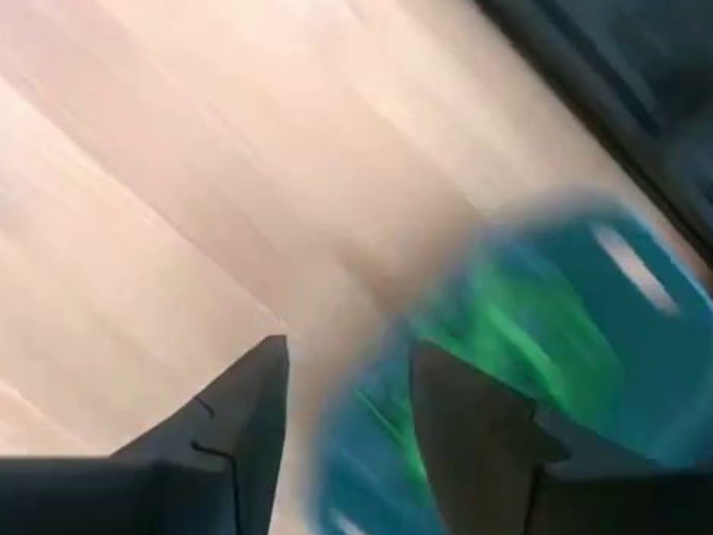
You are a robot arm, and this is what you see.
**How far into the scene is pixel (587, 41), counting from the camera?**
Estimated at 8.5 in.

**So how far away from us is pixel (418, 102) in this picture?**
Estimated at 8.5 in.

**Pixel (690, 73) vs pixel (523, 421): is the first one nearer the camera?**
No

